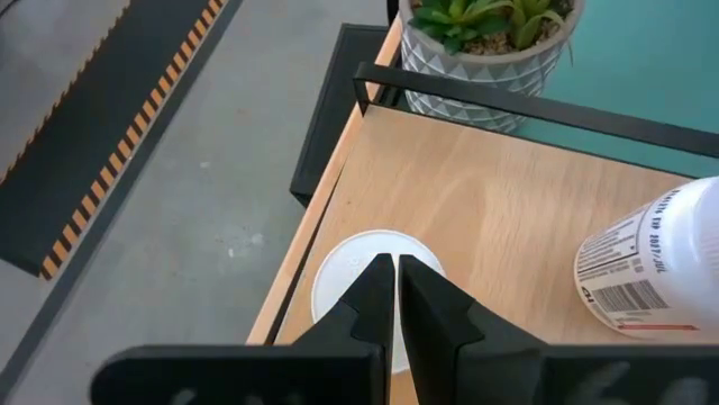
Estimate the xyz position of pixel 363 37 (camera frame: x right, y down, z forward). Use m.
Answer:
(0.002, -0.398, 0.859)

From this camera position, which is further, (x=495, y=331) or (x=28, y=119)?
(x=28, y=119)

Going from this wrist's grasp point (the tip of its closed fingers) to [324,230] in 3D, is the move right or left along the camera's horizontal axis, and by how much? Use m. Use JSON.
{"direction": "left", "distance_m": 0.030}

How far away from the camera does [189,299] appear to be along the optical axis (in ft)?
3.71

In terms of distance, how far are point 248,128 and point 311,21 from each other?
50.8 cm

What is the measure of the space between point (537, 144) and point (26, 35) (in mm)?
2306

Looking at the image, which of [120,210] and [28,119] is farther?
[28,119]

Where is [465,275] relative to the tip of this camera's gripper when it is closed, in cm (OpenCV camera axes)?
(3.9, 1.4, 6.2)

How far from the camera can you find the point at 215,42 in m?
1.47

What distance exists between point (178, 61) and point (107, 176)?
52.9cm

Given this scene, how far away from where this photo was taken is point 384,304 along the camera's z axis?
0.236ft

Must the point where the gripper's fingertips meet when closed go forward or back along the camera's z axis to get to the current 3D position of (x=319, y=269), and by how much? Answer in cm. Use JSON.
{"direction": "forward", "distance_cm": 6.8}

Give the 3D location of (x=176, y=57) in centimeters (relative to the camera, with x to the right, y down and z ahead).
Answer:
(-75.6, -60.0, 146.7)

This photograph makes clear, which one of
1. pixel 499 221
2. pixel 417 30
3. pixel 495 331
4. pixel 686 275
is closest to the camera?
pixel 495 331

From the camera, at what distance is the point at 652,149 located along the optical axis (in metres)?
0.33

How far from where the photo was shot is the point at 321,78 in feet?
4.39

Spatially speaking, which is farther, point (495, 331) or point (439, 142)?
point (439, 142)

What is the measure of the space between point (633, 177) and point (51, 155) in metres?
1.84

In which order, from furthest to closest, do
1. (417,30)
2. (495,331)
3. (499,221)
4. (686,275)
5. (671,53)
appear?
(671,53), (417,30), (499,221), (686,275), (495,331)

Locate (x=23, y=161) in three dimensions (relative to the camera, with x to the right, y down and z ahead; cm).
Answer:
(-134.5, -17.5, 142.4)

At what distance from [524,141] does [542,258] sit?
6.2 centimetres

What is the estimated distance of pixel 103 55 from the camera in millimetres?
1532

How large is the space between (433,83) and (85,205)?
1.55 metres

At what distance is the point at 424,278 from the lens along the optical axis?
86 mm

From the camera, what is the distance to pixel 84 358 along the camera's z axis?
44.22 inches

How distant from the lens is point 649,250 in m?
0.11

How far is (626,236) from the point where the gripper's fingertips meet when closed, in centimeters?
8.3
